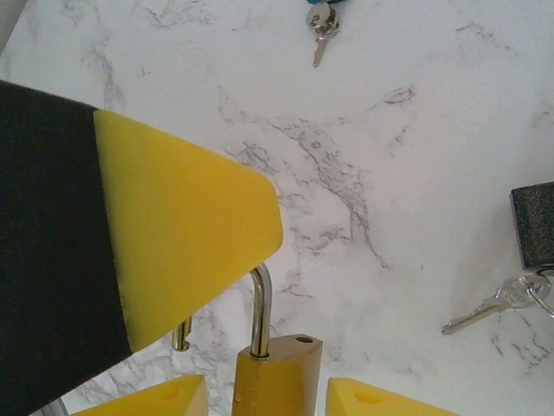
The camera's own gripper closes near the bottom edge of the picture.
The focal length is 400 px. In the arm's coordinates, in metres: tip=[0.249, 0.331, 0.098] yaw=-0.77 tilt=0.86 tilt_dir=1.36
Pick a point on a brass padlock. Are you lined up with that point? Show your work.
Brass padlock: at (274, 411)
Where the gripper would land if it went straight down: (266, 396)
Offset right in the picture ≈ 0.003 m
Offset up in the picture ≈ -0.003 m
Picture right, in the arm's axes = (cos(yaw), sin(yaw)) = (cos(-0.77), sin(-0.77)) = (0.718, -0.696)
Picture up, in the arm's axes = (-sin(yaw), cos(yaw)) = (0.696, 0.718)
Move = offset right · picture right + offset up · picture up = 0.003 · (0.718, -0.696) + (-0.003) · (0.696, 0.718) = (0.000, -0.004) m
Target = tip + move = (0.249, 0.331) + (0.000, -0.004) = (0.249, 0.327) m
Distance to move = √(0.000² + (-0.004)²) = 0.004 m
Lined up (within 0.02 m)? 0.004 < 0.02, so yes
